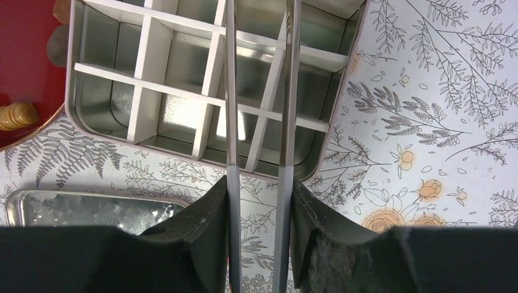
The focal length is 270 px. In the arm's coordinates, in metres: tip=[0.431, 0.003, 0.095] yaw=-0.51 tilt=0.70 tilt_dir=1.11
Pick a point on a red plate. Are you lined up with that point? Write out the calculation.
Red plate: at (31, 77)
Spot straight below the gripper: (264, 152)
Error right in the image ~ -0.204 m
Error up in the image ~ 0.066 m
Image right, in the arm's axes = (cos(yaw), sin(yaw)) = (cos(-0.51), sin(-0.51)) = (0.873, -0.488)
Image up, in the arm's axes = (-sin(yaw), cos(yaw)) = (0.488, 0.873)
Move = error right * image right + error up * image up = -0.204 * (0.873, -0.488) + 0.066 * (0.488, 0.873) = (-0.146, 0.157) m
Target = tip + move = (0.431, 0.003) + (-0.146, 0.157) = (0.285, 0.160) m
Length of the move = sqrt((-0.146)**2 + 0.157**2) = 0.214 m
Lined up (within 0.02 m)? 0.214 >= 0.02, so no
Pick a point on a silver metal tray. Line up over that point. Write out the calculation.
Silver metal tray: at (146, 82)
Spot straight below the gripper: (264, 152)
Error right in the image ~ -0.079 m
Error up in the image ~ 0.058 m
Image right, in the arm's axes = (cos(yaw), sin(yaw)) = (cos(-0.51), sin(-0.51)) = (0.873, -0.488)
Image up, in the arm's axes = (-sin(yaw), cos(yaw)) = (0.488, 0.873)
Move = error right * image right + error up * image up = -0.079 * (0.873, -0.488) + 0.058 * (0.488, 0.873) = (-0.041, 0.089) m
Target = tip + move = (0.431, 0.003) + (-0.041, 0.089) = (0.390, 0.092) m
Length of the move = sqrt((-0.041)**2 + 0.089**2) = 0.098 m
Lined up before the move (within 0.02 m)? 0.098 >= 0.02, so no
